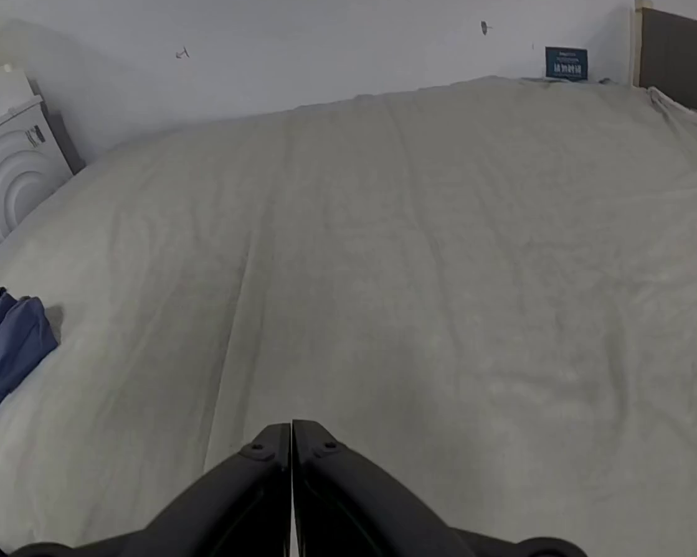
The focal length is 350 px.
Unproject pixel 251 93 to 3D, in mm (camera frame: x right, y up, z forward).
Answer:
(-309, 621, 1049)

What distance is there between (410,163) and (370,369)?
385 mm

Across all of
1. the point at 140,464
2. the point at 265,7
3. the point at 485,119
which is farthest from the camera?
the point at 265,7

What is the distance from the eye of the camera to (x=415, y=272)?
38.1 centimetres

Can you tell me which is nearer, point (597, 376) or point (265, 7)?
point (597, 376)

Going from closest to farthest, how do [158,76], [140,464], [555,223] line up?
[140,464], [555,223], [158,76]

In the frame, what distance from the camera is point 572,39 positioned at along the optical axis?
2.873 feet

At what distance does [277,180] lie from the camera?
0.59 metres

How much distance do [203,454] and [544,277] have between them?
37.4 centimetres

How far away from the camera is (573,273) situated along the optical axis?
1.142ft

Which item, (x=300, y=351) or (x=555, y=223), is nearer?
(x=300, y=351)

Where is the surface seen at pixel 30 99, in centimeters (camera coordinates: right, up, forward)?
(-114.0, 66.6, 82.0)

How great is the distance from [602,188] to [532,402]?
38.9 cm

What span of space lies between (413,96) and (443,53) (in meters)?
0.26

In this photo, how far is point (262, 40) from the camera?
933mm

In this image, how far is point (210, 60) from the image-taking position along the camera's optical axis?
963mm

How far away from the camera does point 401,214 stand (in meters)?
0.46

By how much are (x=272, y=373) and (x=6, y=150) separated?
49.01 inches

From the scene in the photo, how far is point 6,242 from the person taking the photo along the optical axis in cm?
64.8

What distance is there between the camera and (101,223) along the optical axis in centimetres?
59.1

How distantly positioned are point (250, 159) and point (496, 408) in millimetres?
634

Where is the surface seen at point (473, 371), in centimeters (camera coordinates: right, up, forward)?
(10.8, -7.9, 28.9)
